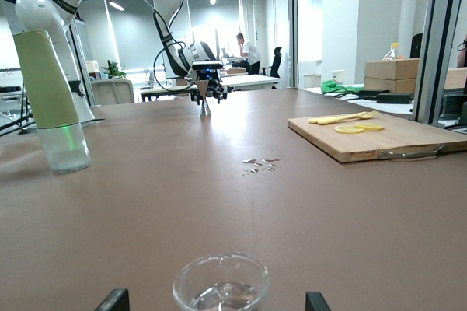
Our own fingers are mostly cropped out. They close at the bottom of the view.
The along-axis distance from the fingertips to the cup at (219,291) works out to 5 centimeters.
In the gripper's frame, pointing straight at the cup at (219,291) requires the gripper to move down.
